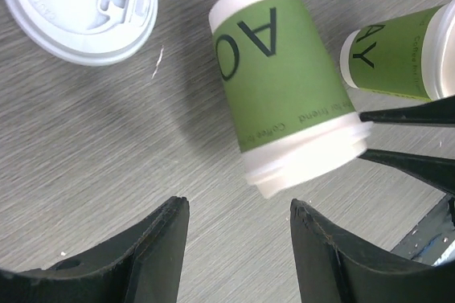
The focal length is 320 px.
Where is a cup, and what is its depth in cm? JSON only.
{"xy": [301, 128], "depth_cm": 17.7}
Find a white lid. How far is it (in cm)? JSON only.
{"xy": [92, 18], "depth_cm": 19.5}
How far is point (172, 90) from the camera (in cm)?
24.6
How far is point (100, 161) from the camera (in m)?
0.231
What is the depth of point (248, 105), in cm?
18.9
